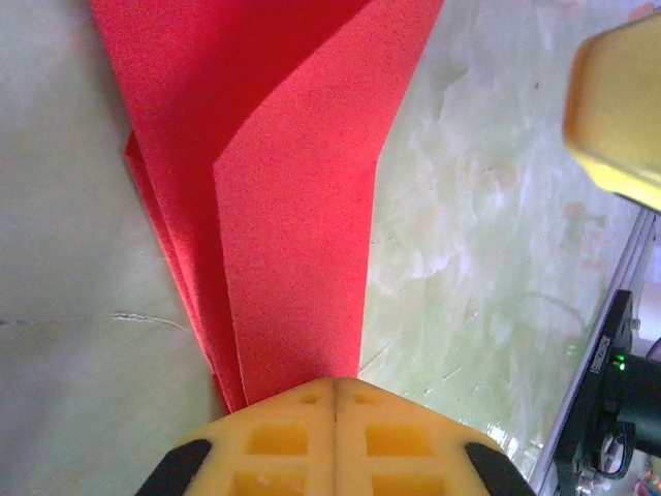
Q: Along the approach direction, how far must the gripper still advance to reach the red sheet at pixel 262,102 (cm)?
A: 0.6 cm
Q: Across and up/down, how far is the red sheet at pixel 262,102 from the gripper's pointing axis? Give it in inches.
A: 0.5 in left, then 2.4 in up
